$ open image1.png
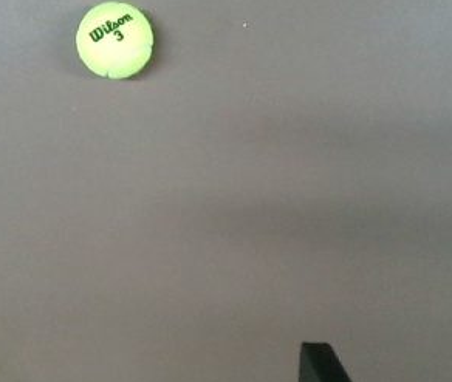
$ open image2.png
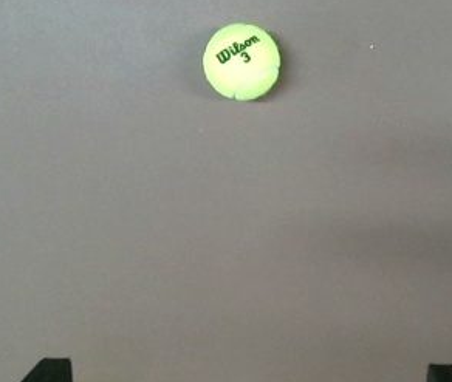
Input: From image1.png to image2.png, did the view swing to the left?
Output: Yes.
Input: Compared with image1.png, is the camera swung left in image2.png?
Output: Yes.
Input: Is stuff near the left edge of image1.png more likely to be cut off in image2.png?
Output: No.
